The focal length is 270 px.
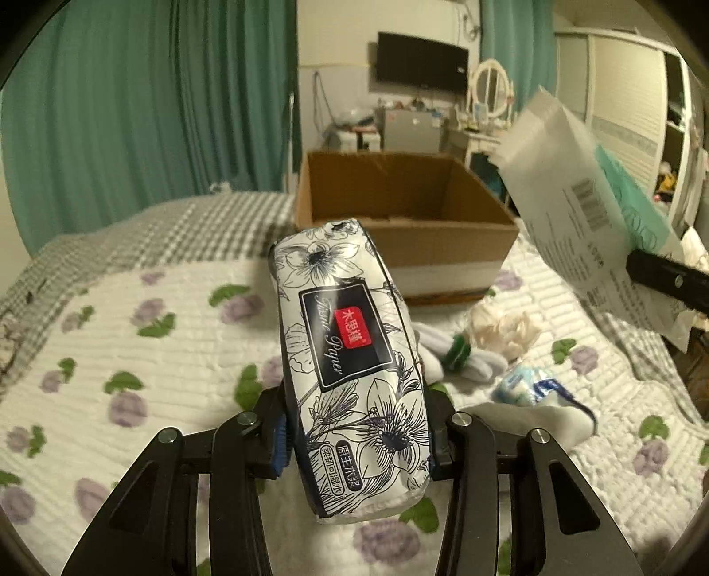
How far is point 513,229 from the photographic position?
0.24 m

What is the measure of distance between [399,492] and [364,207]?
0.39 metres

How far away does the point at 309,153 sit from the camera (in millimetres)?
326

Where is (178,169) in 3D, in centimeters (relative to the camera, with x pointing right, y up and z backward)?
(-125.8, 93.1, -153.0)

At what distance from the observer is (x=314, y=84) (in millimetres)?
1534

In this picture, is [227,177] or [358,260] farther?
[227,177]

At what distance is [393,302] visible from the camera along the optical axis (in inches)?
3.88

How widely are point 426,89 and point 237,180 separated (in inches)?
63.87

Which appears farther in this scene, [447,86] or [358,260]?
[447,86]

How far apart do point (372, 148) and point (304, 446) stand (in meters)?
1.78

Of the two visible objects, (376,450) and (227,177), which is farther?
(227,177)

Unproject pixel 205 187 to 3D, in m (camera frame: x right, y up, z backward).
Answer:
(-1.193, 0.904, -1.876)

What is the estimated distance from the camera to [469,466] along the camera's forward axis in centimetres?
5.4

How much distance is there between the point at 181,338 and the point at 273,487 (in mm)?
182

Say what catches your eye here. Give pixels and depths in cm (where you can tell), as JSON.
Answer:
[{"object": "open cardboard box", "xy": [448, 242], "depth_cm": 24.0}, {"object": "white cloth", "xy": [531, 421]}, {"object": "crumpled cream cloth", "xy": [505, 327], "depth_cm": 24.1}, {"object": "blue-white packet", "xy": [527, 385], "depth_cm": 20.5}, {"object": "flowered quilt", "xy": [133, 354], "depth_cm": 22.4}, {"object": "green band", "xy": [457, 354]}]

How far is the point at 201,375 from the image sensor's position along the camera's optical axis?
0.23m

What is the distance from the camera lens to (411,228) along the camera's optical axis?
22.4 centimetres

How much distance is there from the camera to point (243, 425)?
0.236 feet
